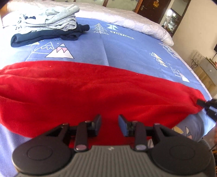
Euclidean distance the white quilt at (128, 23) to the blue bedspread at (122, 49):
55.7cm.
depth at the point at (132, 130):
9.6cm.
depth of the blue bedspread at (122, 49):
40.5cm.
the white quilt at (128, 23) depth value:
74.0cm.
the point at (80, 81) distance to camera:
17.7cm.
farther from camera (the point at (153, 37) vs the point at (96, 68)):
The point at (153, 37).
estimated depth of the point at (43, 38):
29.1cm.
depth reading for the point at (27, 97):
12.5cm.
